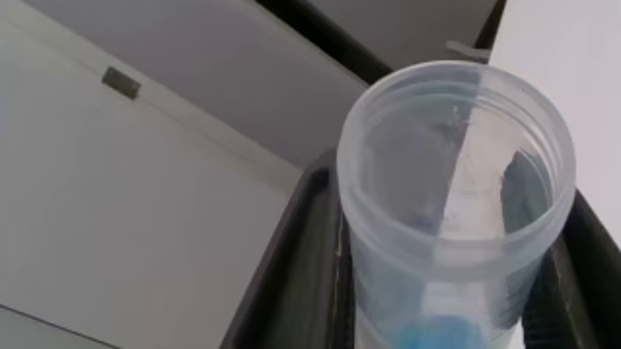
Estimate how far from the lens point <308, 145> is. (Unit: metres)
1.164 metres

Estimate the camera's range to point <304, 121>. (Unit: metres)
1.141 metres

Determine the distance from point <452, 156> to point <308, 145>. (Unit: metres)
1.058 metres

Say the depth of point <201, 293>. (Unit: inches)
39.1 inches

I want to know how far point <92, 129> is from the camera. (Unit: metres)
0.818 metres

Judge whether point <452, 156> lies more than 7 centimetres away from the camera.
yes

